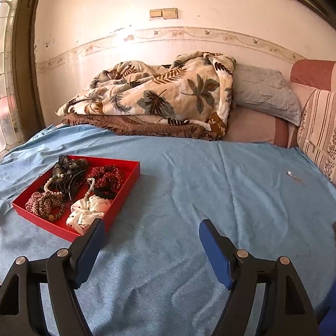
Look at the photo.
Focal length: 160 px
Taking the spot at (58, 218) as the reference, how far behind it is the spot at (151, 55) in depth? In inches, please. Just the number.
21.0
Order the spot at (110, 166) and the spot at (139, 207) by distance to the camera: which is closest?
spot at (139, 207)
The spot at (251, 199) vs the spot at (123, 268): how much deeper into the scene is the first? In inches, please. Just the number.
5.5
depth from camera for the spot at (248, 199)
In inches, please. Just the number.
12.8
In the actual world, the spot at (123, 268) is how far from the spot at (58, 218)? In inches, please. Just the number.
6.7
